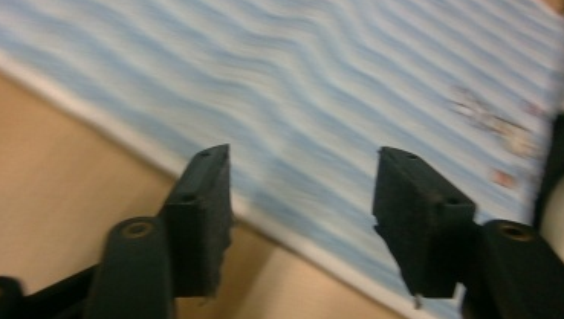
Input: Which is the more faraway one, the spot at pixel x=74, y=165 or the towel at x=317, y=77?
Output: the towel at x=317, y=77
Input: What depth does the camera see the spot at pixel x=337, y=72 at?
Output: around 0.196 m
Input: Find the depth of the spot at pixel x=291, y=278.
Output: around 0.152 m
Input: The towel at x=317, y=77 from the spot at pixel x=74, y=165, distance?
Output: around 0.132 m
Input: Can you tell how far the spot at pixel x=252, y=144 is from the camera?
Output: around 0.168 m
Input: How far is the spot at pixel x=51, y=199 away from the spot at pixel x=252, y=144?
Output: around 0.093 m
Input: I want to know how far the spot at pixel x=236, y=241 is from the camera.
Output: around 0.151 m
